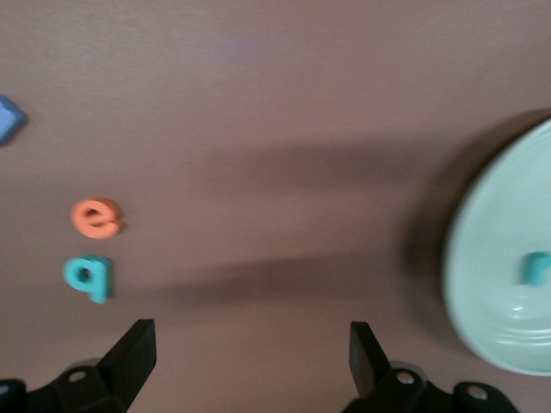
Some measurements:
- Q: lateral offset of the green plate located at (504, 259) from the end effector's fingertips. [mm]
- 174 mm right
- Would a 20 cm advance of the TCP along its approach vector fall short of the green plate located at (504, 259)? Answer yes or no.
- No
